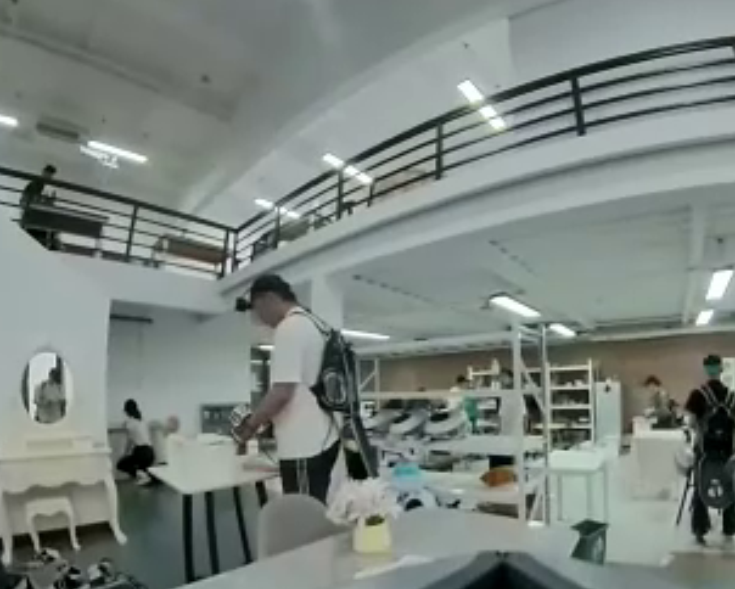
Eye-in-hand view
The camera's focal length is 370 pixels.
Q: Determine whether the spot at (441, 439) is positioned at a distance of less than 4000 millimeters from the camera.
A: Yep
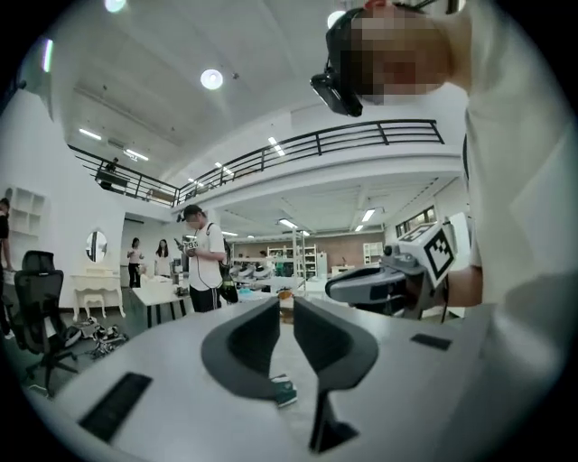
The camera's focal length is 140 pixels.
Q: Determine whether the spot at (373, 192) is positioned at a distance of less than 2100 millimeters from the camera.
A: Nope
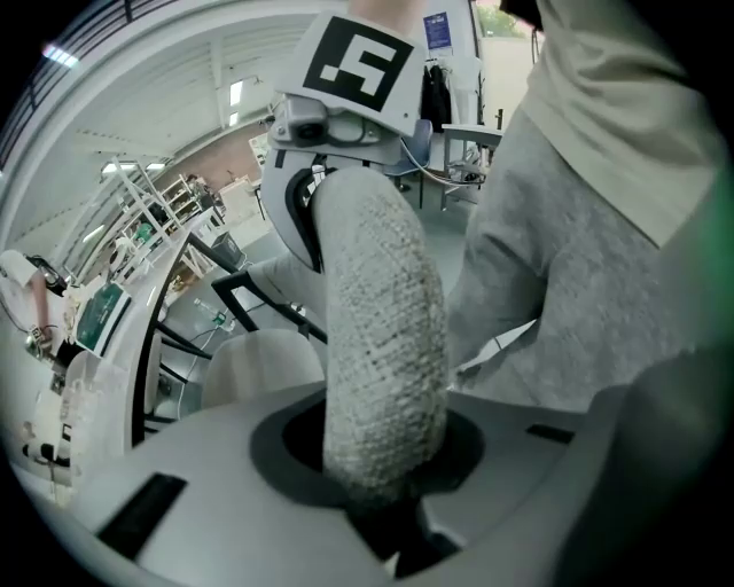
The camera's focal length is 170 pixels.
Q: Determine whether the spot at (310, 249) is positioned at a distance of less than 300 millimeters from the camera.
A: Yep
